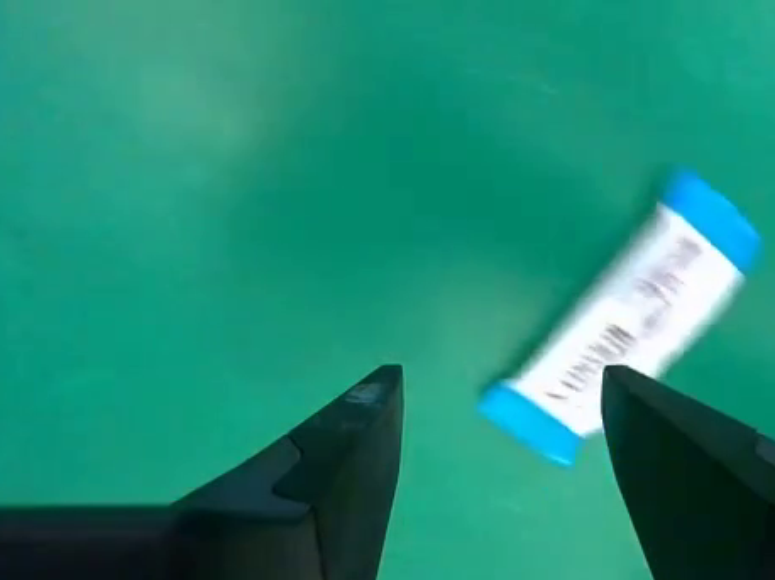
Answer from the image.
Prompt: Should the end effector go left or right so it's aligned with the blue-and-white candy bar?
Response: Right

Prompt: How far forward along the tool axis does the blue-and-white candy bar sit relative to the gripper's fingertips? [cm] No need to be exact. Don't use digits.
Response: Six centimetres

